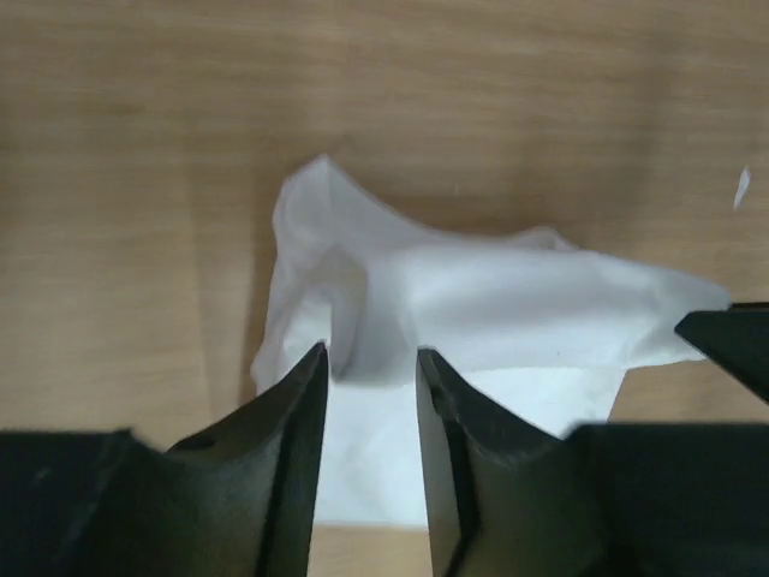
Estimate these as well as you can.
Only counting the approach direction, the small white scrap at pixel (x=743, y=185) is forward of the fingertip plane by two hundred nine millimetres.
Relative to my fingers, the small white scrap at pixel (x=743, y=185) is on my right.
